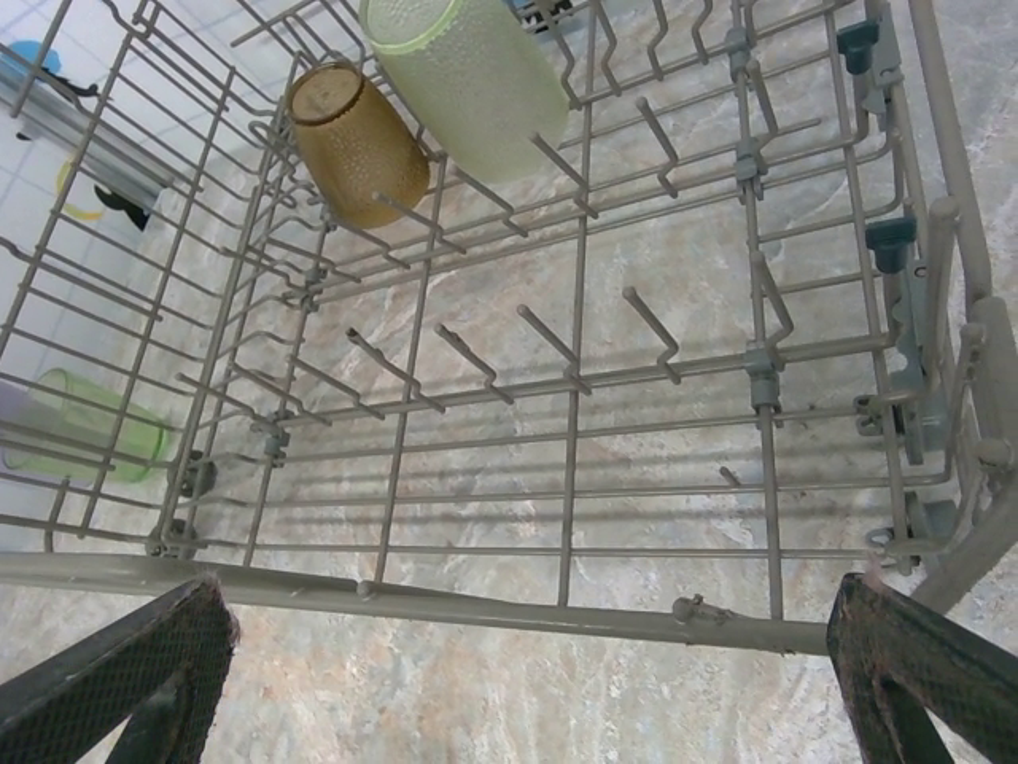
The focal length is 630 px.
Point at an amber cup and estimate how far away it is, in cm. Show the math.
Position in the image: (358, 150)
Edge pixels: (310, 172), (399, 115)
Size in pixels = sqrt((399 - 310)^2 + (172 - 115)^2) = 106 px
Physical size: about 6.4 cm
Depth = focal length * physical size / size in pixels = 630 * 6.4 / 106 = 38.0 cm
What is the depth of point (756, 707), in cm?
24.7
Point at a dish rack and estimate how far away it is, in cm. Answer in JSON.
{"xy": [584, 381], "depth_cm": 32.8}
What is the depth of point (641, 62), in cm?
41.6
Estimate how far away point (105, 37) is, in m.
0.599
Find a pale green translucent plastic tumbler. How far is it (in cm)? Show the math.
Position in the image: (471, 75)
Edge pixels: (412, 109), (526, 33)
Size in pixels = sqrt((526 - 412)^2 + (109 - 33)^2) = 137 px
Physical size: about 6.9 cm
Depth = focal length * physical size / size in pixels = 630 * 6.9 / 137 = 31.7 cm
